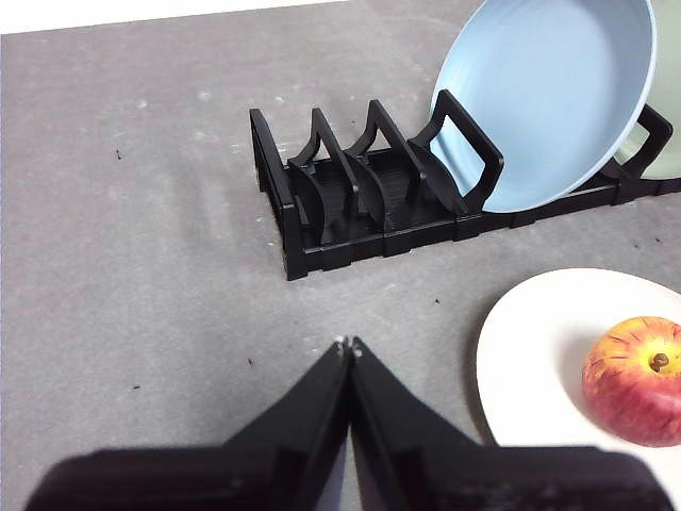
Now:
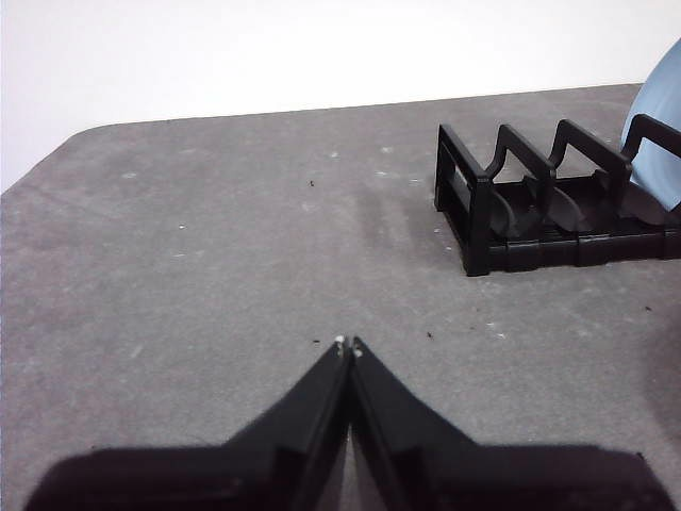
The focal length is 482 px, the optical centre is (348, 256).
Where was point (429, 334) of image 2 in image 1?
[249, 360]
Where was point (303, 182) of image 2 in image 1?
[108, 153]
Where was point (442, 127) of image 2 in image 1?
[251, 113]
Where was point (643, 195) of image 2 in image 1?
[445, 173]
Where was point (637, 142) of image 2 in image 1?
[442, 117]
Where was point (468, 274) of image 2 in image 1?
[288, 277]
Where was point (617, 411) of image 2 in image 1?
hidden
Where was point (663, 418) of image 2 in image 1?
hidden
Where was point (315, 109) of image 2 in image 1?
[115, 22]
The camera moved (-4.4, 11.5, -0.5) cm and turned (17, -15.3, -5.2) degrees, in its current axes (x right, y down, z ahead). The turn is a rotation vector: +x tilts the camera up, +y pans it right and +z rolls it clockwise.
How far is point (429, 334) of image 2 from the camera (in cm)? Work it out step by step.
In image 1: (249, 360)
Lens distortion: small
Corrected for the turn = (249, 360) rotated by (-17, 15.3, 5.2) degrees = (359, 516)
Shift in y = 516 − 334 = 182 px
Pixels from centre = 516 − 256 = 260 px
Depth = (focal length × move down − pixels from centre × move ahead) ÷ shift = (482 × 11.5 − 260 × (-0.5)) ÷ 182 = (5543 − (-130)) ÷ 182 = 5673 ÷ 182 = 31.2 cm
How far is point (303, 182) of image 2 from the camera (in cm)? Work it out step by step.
In image 1: (108, 153)
Lens distortion: small
Corrected for the turn = (108, 153) rotated by (-17, 15.3, 5.2) degrees = (260, 287)
Shift in y = 287 − 182 = 105 px
Pixels from centre = 287 − 256 = 31 px
Depth = (focal length × move down − pixels from centre × move ahead) ÷ shift = (482 × 11.5 − 31 × (-0.5)) ÷ 105 = (5543 − (-15.5)) ÷ 105 = 5558.5 ÷ 105 = 52.9 cm
